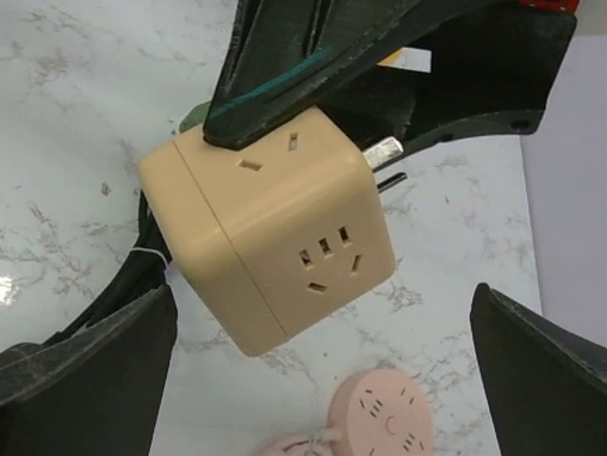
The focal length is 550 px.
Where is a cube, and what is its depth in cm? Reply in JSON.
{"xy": [269, 233], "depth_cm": 14.1}
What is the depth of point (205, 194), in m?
0.15
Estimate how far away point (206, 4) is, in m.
0.56
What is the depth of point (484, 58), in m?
0.21
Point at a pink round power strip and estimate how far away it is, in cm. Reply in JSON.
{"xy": [382, 427], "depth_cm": 47.8}
